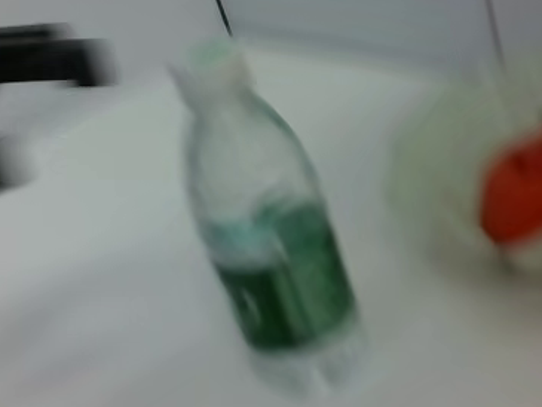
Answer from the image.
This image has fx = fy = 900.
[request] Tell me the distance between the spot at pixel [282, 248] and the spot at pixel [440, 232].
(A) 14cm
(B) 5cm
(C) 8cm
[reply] (A) 14cm
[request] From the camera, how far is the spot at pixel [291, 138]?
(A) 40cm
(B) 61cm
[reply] (A) 40cm
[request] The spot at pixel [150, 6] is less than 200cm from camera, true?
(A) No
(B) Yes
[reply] (B) Yes
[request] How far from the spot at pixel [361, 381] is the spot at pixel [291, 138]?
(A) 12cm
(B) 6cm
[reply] (A) 12cm
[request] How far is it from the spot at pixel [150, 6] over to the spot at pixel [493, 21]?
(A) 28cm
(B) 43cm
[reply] (B) 43cm
